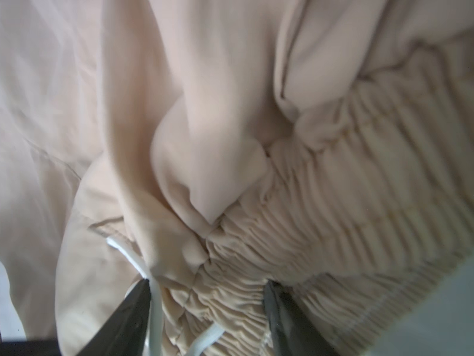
> Determine whether the white drawstring seen at (210, 335) is within 0.4 inches of the end-effector fingertips.
No
